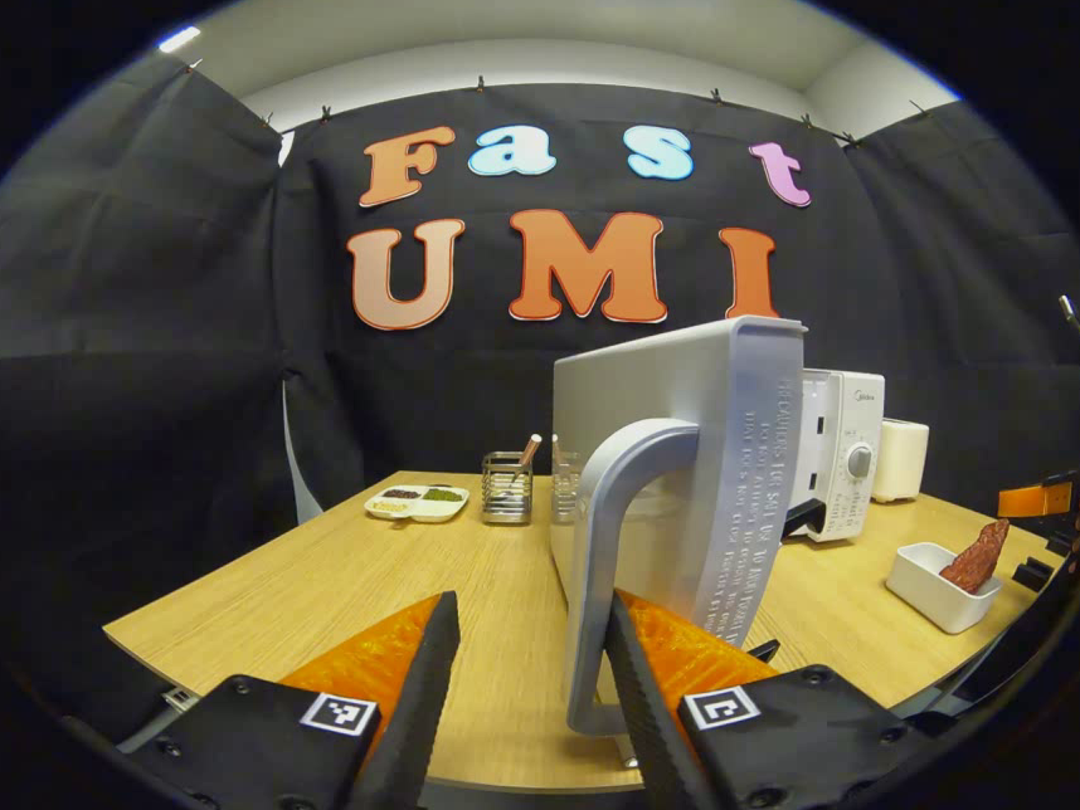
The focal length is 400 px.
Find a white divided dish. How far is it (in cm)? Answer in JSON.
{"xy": [422, 510], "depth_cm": 63.5}
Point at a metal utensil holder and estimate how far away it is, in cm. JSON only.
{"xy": [506, 481], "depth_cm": 62.8}
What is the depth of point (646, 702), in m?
0.069
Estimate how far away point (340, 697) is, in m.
0.064
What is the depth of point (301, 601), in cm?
33.4
